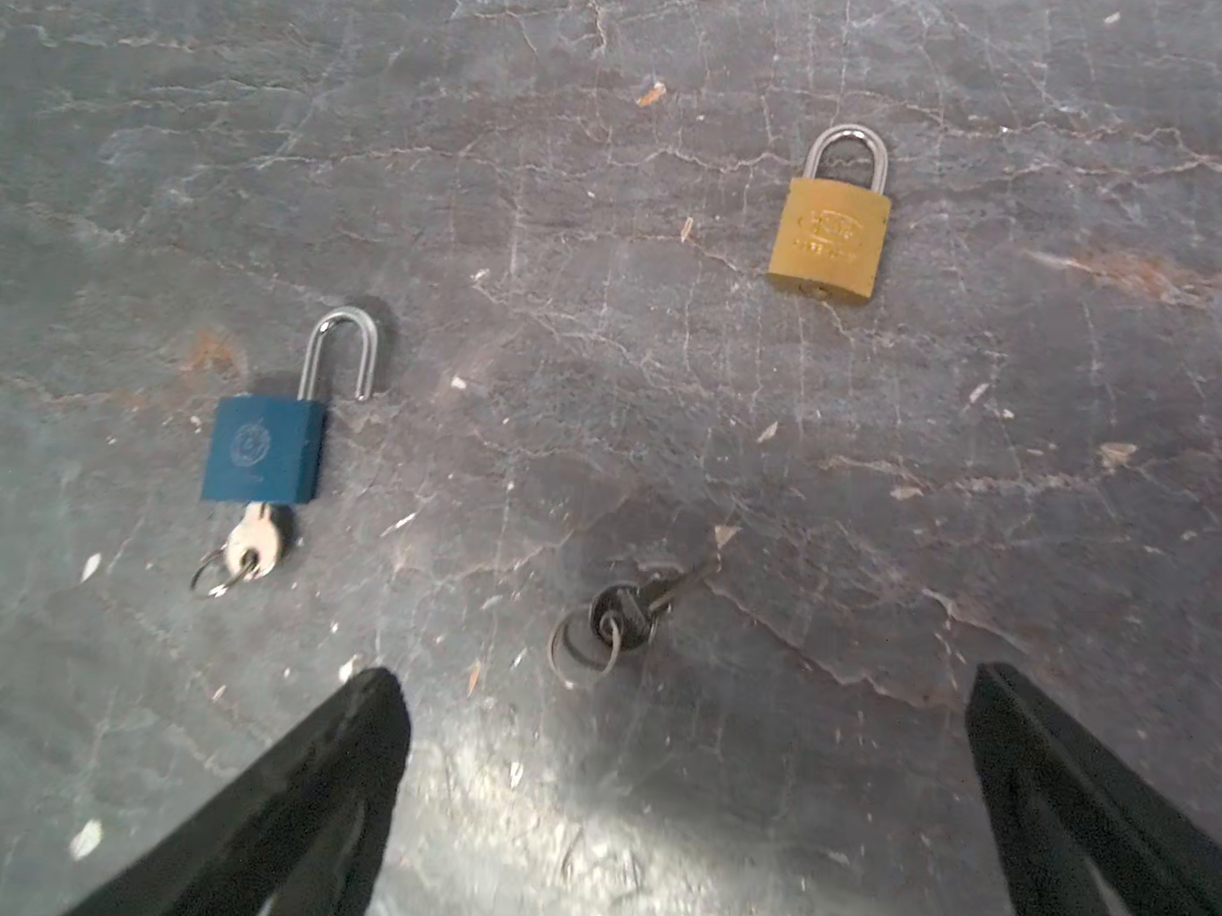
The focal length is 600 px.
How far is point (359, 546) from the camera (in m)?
0.15
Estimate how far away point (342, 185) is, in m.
0.17
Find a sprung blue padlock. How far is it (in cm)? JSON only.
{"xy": [265, 451], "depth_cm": 14.9}
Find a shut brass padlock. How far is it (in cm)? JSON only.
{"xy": [830, 240], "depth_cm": 14.2}
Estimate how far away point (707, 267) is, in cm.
15.5
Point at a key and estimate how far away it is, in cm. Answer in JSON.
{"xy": [633, 603], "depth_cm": 14.0}
